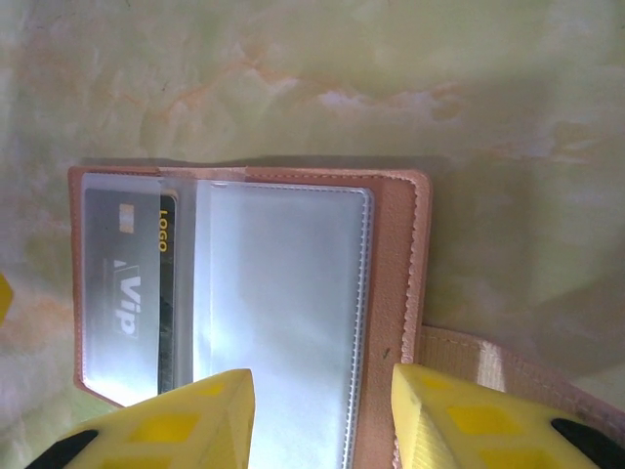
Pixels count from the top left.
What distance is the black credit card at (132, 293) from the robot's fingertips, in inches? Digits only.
3.7
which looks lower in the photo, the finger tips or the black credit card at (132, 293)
the finger tips
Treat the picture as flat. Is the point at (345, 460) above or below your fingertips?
below
